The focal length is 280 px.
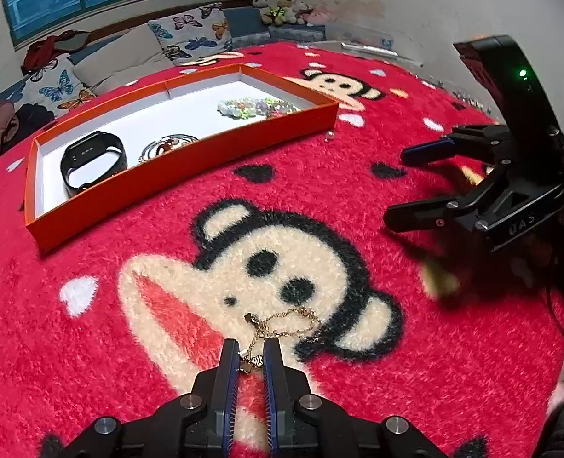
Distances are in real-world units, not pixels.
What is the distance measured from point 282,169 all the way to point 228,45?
2.122 m

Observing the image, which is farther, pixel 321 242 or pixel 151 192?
pixel 151 192

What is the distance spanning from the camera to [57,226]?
156 millimetres

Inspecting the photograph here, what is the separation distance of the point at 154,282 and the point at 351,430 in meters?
0.134

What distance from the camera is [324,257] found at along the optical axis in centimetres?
16.9

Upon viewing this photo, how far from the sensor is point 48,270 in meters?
0.151

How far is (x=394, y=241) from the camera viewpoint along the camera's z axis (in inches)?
7.14

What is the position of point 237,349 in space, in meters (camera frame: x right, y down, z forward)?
(-0.018, 0.050, 0.109)

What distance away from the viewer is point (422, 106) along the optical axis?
0.370 meters

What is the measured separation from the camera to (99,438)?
0.045 metres

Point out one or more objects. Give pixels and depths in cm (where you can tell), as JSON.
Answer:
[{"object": "thin gold chain bracelet", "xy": [284, 327]}, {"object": "red plush blanket", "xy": [142, 238], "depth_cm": 17.3}]

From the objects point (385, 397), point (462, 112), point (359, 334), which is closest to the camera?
point (385, 397)

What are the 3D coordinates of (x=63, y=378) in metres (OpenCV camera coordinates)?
(-0.120, 0.078, 0.104)

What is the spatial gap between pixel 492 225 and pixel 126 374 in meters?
0.207

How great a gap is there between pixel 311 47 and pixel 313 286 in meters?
0.647

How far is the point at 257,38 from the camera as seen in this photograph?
2031 millimetres

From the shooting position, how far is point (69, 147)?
0.699 ft

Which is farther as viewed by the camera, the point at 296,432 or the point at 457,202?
the point at 457,202
